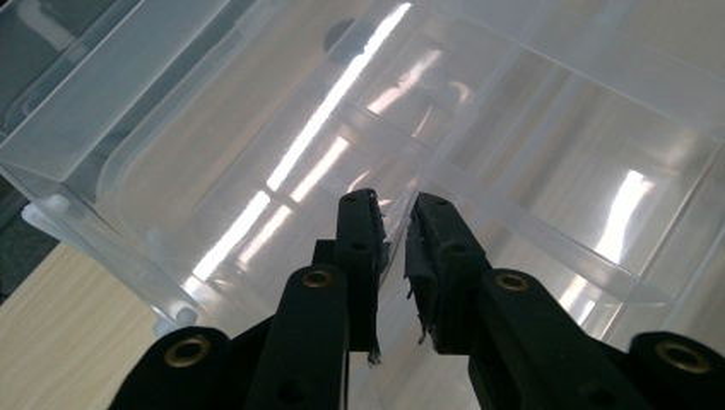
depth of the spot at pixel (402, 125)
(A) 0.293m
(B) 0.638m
A

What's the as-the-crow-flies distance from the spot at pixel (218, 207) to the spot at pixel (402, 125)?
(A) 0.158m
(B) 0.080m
A

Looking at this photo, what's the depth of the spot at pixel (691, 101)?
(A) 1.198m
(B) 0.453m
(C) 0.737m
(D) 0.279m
D

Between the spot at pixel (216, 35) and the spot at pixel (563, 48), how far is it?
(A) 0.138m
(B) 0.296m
B

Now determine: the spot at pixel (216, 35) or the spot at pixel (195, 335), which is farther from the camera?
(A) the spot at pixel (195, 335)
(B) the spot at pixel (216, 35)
B

